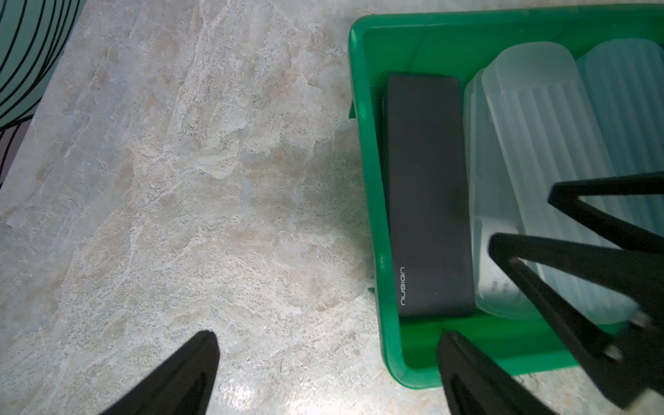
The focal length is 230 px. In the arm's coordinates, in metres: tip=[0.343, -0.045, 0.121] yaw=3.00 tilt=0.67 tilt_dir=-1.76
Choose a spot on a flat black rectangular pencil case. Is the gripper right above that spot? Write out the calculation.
Flat black rectangular pencil case: pixel (428, 198)
Spot straight below the gripper: (324, 297)
Error right in the picture ≈ 0.087 m
Error up in the picture ≈ 0.077 m
Picture right, in the arm's axes = (cos(yaw), sin(yaw)) = (cos(3.00), sin(3.00)) = (-0.990, 0.141)
Picture up, in the arm's axes = (-sin(yaw), cos(yaw)) = (-0.141, -0.990)
Move = error right × picture right + error up × picture up = 0.087 × (-0.990, 0.141) + 0.077 × (-0.141, -0.990) = (-0.097, -0.064) m
Goal = tip + move = (0.343, -0.045) + (-0.097, -0.064) = (0.246, -0.109) m
Distance to move = √((-0.097)² + (-0.064)²) = 0.116 m
Lined up (within 0.02 m)? 0.116 ≥ 0.02, so no
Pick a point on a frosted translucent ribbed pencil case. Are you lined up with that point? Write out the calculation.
Frosted translucent ribbed pencil case: pixel (532, 151)
Spot straight below the gripper: (324, 297)
Error right in the picture ≈ 0.178 m
Error up in the picture ≈ 0.114 m
Picture right, in the arm's axes = (cos(yaw), sin(yaw)) = (cos(3.00), sin(3.00)) = (-0.990, 0.141)
Picture up, in the arm's axes = (-sin(yaw), cos(yaw)) = (-0.141, -0.990)
Move = error right × picture right + error up × picture up = 0.178 × (-0.990, 0.141) + 0.114 × (-0.141, -0.990) = (-0.192, -0.088) m
Goal = tip + move = (0.343, -0.045) + (-0.192, -0.088) = (0.151, -0.133) m
Distance to move = √((-0.192)² + (-0.088)²) = 0.211 m
Lined up (within 0.02 m)? 0.211 ≥ 0.02, so no
